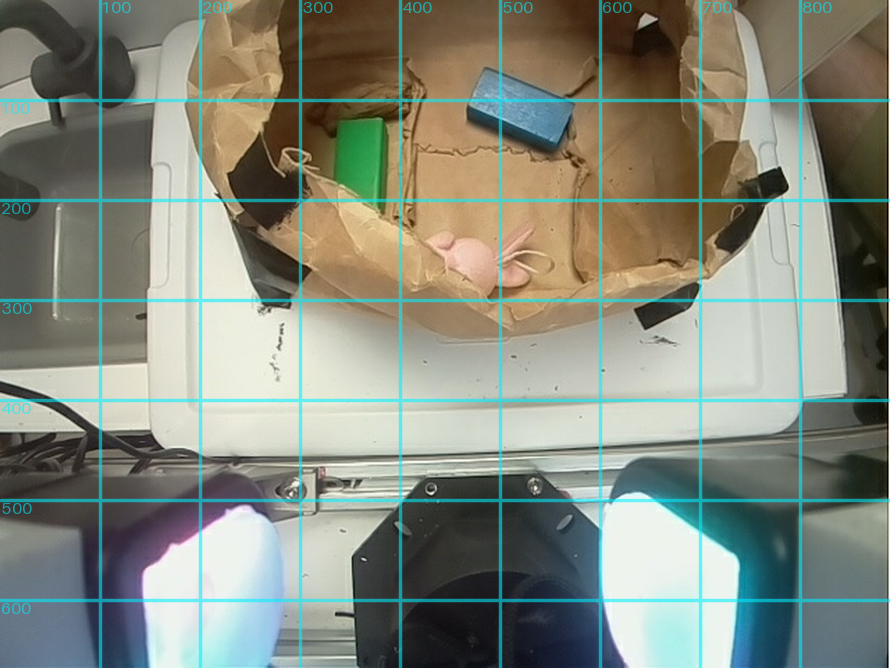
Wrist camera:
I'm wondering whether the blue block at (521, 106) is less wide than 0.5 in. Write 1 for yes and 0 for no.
0

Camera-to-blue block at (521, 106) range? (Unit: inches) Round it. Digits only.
11

